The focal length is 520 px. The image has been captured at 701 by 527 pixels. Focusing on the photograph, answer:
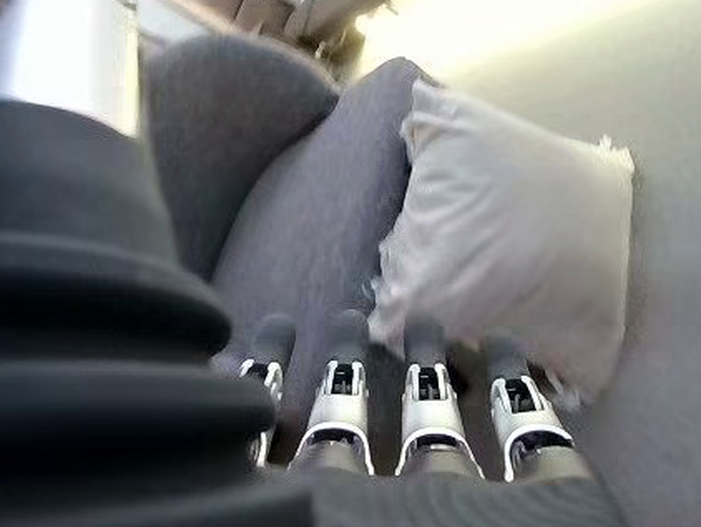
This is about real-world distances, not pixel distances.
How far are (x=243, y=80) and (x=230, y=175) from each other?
0.27 meters

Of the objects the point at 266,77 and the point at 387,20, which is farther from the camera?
the point at 387,20

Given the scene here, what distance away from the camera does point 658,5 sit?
94.5 cm

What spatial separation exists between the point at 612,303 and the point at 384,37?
4.684 ft

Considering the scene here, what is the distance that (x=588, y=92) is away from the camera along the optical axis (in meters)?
1.01

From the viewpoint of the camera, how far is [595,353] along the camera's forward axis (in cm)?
75.9

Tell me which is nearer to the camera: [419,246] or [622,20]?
[419,246]

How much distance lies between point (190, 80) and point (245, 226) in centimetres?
32.1

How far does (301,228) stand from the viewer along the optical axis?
0.88 m

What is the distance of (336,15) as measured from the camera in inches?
71.96

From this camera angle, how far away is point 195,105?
3.608 feet

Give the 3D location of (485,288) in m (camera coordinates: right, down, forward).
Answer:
(0.177, 0.031, 0.679)

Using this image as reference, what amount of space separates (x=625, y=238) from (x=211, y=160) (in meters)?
0.87

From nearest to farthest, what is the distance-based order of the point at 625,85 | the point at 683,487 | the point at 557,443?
the point at 557,443 < the point at 683,487 < the point at 625,85

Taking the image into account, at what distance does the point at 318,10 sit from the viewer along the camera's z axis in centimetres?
195.0

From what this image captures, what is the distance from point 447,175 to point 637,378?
39.9 cm

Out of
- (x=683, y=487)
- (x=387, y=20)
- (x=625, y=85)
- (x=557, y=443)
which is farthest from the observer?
(x=387, y=20)

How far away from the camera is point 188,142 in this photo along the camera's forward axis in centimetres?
116.6

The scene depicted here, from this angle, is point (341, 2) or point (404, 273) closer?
point (404, 273)

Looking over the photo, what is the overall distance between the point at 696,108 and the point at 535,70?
0.41 m

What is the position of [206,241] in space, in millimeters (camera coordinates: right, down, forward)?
(-338, -54, 1239)

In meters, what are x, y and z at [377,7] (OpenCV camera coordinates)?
(0.091, -0.862, 1.685)

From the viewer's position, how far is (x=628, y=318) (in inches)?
31.63
